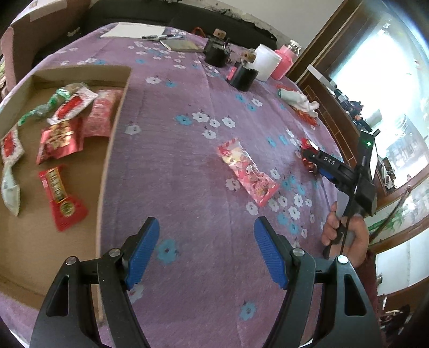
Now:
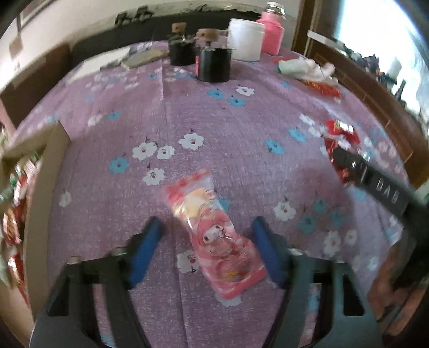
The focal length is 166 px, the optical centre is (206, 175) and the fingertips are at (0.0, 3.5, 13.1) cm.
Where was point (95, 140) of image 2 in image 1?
[158, 96]
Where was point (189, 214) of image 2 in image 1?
[235, 160]
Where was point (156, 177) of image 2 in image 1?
[211, 135]
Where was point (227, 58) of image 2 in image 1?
[253, 77]
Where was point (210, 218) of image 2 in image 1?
[248, 162]
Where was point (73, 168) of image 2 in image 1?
[139, 109]
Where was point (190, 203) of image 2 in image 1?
[234, 154]
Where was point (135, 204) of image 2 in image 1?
[199, 146]
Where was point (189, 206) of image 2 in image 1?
[234, 156]
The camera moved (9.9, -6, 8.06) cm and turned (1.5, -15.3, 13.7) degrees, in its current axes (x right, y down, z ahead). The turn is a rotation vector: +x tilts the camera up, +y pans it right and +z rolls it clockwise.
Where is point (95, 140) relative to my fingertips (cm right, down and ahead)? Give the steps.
In image 1: (158, 96)
Lens distortion: too large to triangulate
Depth by eye ≈ 16.7 cm
Right of the camera ≈ -13.7 cm
Down from the camera ≈ -4.3 cm
Offset = (right, down, depth) - fingertips = (-13.7, -4.3, 16.7) - (0.0, 3.5, 13.1) = (-13.7, -7.8, 3.6) cm
Between the fingers? no
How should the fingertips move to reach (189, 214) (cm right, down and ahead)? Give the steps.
In image 1: (235, 160)
Lens distortion: small
Corrected for the turn = (235, 160) rotated by (-1.5, 15.3, -13.7) degrees = (279, 151)
Shift in x = 279 - 189 = 90 px
Pixels from centre = 279 - 206 = 73 px
Depth = (focal length × move right - pixels from centre × move ahead) / shift = (166 × 9.9 - 73 × 8.06) / 90 = (1643.4 - 588.38) / 90 = 1055.02 / 90 = 11.7 cm
Right of the camera = (x - centre x) × depth / focal length = (189 - 206) × 11.7 / 166 = -1.2 cm
Down from the camera = (y - centre y) × depth / focal length = (214 - 175) × 11.7 / 166 = 2.7 cm
Offset = (right, down, depth) - fingertips = (-1.2, 2.7, 11.7) - (0.0, 3.5, 13.1) = (-1.2, -0.8, -1.4) cm
Between the fingers? yes
